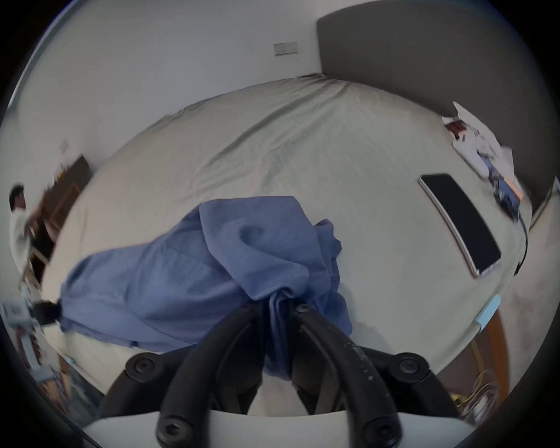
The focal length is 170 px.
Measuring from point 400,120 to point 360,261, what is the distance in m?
0.415

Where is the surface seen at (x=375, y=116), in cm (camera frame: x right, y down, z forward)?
(23.9, -26.9, 32.9)

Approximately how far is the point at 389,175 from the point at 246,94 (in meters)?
0.891

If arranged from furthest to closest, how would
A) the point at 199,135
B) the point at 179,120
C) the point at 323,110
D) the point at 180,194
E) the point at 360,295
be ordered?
the point at 179,120 > the point at 199,135 > the point at 323,110 > the point at 180,194 > the point at 360,295

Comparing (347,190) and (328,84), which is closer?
(347,190)

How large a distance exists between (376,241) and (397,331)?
8.7 centimetres

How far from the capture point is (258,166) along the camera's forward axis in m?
0.253

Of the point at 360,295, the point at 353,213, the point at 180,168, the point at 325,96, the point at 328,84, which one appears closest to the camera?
the point at 360,295

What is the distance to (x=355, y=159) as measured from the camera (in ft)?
0.751

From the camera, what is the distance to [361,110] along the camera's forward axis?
14.20 inches

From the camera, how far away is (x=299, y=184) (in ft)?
0.697

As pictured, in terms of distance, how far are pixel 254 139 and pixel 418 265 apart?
0.338 metres

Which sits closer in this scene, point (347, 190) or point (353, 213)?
point (353, 213)

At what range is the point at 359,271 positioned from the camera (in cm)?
13.7

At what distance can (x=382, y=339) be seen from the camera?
3.89 inches

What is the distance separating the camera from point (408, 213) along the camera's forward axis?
160 millimetres

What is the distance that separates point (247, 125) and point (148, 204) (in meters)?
0.295

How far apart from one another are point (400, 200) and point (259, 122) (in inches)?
14.26

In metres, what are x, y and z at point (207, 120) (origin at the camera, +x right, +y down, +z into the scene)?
(-0.263, -0.375, 0.513)

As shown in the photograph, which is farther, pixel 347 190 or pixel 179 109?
pixel 179 109

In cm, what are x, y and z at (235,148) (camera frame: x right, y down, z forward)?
(-8.7, -14.9, 30.9)

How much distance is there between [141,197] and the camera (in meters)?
0.282

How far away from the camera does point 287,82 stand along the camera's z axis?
0.830 metres
